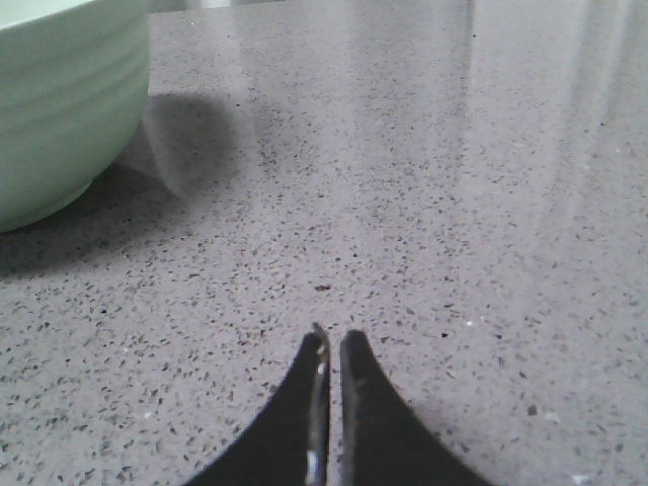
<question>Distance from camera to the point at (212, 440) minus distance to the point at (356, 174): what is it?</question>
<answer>approx. -11.3 centimeters</answer>
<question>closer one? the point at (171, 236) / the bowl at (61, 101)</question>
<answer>the bowl at (61, 101)</answer>
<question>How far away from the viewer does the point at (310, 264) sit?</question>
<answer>approx. 20.5 centimeters</answer>
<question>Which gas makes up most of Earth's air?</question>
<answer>Nitrogen</answer>
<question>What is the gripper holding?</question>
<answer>The gripper isn't holding anything.</answer>
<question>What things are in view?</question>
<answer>A pale green bowl, a speckled countertop, dark gripper fingers</answer>
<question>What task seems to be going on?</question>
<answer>Unclear; perhaps moving near a bowl</answer>
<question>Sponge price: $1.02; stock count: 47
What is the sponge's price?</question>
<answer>The sponge's price is $1.02.</answer>
